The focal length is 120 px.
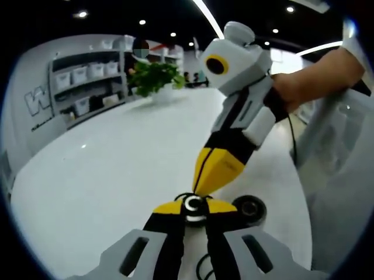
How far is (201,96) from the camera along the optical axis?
2.992ft

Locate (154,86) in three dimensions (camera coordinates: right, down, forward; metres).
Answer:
(-0.212, -0.339, 0.654)

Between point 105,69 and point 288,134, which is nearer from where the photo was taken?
point 288,134

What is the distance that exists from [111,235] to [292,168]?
0.295 m

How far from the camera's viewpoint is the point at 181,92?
1.381 metres

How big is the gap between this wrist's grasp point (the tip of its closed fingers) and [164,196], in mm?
56

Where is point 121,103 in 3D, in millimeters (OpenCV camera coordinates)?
(-1464, -840, 2214)

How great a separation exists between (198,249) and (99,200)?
155 millimetres

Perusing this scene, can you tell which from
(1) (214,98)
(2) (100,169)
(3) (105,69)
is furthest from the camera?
(3) (105,69)

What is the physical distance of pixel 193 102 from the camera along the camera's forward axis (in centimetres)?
71.9

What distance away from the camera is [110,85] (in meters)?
2.091

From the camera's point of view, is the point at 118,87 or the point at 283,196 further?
the point at 118,87

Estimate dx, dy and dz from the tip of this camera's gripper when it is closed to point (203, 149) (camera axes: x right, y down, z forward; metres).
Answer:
(0.010, -0.052, 0.019)

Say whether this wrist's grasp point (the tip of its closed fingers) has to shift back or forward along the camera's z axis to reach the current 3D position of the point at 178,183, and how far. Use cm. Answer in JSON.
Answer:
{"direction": "forward", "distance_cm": 5.7}

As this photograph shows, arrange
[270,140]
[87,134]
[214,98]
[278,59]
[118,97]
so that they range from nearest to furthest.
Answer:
1. [270,140]
2. [87,134]
3. [214,98]
4. [118,97]
5. [278,59]

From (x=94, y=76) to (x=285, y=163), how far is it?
7.783 ft

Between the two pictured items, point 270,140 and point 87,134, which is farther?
point 87,134

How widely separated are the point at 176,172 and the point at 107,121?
1.929ft

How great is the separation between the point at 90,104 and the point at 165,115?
2.057m

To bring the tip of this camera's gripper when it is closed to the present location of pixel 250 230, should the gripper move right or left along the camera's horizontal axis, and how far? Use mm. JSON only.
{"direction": "right", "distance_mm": 30}

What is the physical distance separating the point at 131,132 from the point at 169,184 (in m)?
0.270

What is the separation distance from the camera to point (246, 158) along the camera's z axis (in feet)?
0.313

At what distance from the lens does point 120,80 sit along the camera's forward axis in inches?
90.00

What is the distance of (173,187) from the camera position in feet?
0.546

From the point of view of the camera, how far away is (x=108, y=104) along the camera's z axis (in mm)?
1903

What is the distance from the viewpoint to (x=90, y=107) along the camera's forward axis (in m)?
1.594

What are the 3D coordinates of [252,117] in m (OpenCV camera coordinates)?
(0.050, -0.021, 0.090)
